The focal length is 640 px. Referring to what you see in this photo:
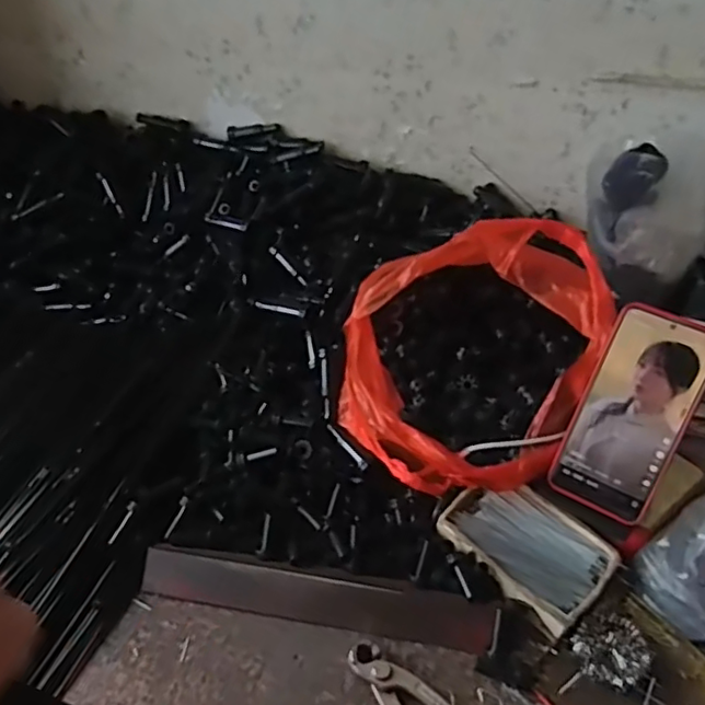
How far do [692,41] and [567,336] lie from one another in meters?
0.34

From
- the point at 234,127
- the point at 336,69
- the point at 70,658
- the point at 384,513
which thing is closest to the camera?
the point at 70,658

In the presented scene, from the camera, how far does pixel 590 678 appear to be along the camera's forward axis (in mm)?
470

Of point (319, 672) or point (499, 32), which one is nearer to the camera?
point (319, 672)

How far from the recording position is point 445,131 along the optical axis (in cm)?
79.1

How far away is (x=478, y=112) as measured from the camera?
30.14 inches

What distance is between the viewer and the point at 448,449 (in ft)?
1.79

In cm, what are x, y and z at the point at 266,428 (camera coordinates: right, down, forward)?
(-7.9, 7.0, 58.9)

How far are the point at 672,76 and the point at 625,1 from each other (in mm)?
96

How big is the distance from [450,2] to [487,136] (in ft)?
0.51

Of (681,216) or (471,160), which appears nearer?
(681,216)

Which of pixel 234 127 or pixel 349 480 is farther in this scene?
pixel 234 127

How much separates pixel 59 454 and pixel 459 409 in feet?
1.15

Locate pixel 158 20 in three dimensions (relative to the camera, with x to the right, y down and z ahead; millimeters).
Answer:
(-232, -397, 766)

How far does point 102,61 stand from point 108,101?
1.96 inches

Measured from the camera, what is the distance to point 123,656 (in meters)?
0.48

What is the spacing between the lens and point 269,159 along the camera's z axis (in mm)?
811

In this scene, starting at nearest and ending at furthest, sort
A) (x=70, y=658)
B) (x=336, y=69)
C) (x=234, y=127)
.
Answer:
(x=70, y=658) < (x=336, y=69) < (x=234, y=127)

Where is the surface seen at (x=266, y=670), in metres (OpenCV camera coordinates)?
(-0.064, 0.239, 0.481)

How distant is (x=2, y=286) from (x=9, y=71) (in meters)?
0.36

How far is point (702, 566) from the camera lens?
1.612 ft

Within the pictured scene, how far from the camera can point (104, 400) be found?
0.59 m

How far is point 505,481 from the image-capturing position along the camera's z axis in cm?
53.6
